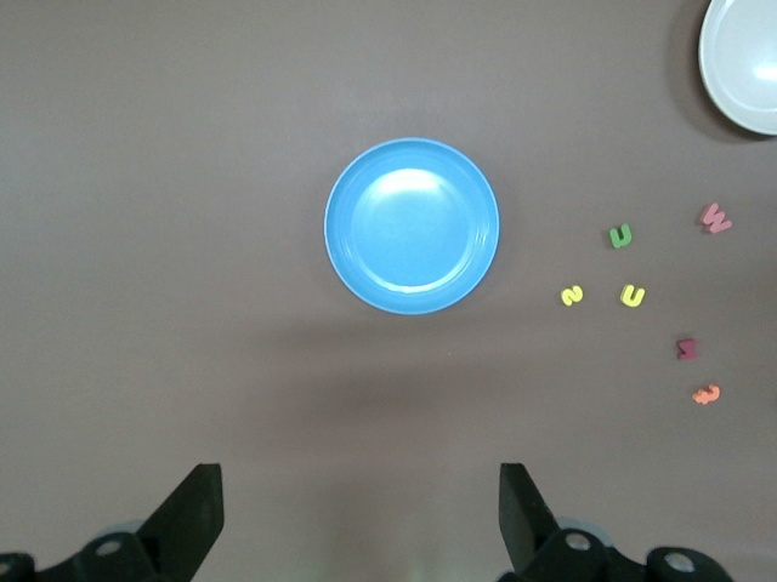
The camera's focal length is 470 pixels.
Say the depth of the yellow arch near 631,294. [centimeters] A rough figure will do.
57 cm
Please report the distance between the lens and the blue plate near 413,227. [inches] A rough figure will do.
22 in
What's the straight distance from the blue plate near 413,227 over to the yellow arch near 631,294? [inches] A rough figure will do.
11 in
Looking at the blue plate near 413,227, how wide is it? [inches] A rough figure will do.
8 in
